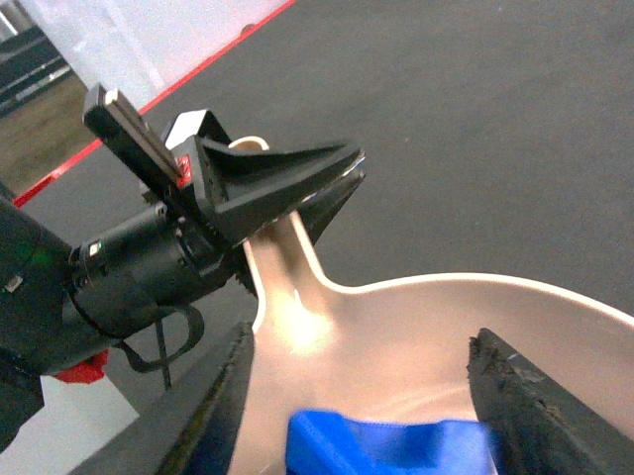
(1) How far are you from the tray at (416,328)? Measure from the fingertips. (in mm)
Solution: I'd put it at 79 millimeters.
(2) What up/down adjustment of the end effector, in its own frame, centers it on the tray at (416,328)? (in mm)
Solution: Go 47 millimeters down.
